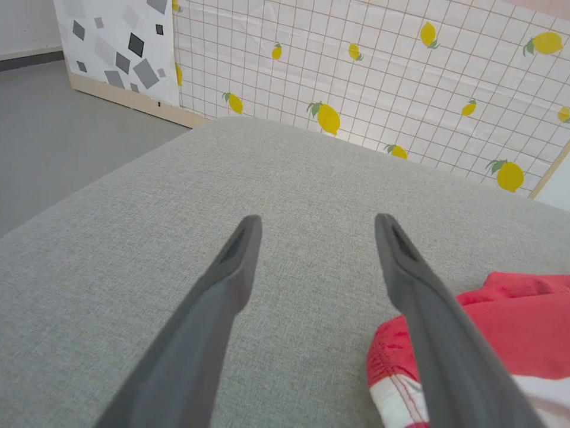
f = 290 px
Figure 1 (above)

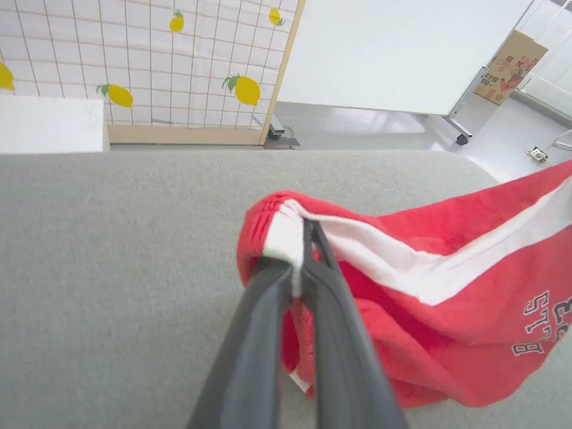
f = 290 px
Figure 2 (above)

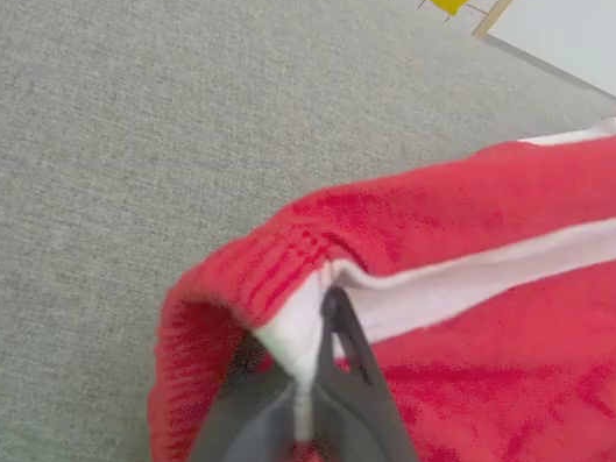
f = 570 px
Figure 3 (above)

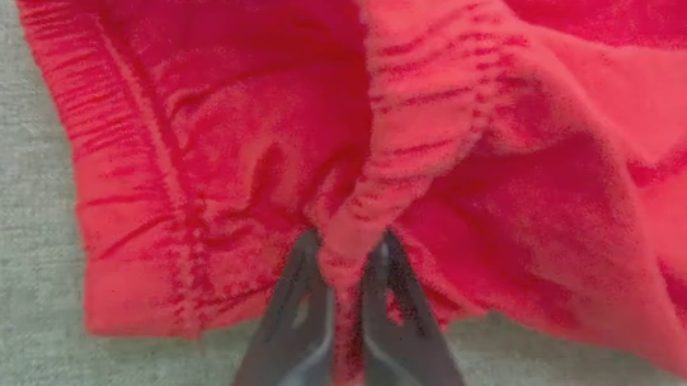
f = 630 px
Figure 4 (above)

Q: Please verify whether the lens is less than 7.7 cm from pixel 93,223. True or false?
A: False
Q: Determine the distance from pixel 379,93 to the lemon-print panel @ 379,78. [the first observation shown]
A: 4.4 cm
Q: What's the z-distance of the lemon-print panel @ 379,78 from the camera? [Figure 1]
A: 81.3 cm
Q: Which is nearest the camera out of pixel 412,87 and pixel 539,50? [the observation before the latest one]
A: Pixel 412,87
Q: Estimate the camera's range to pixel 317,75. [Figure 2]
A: 108.9 cm
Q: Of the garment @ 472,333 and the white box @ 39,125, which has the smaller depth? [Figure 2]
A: The garment
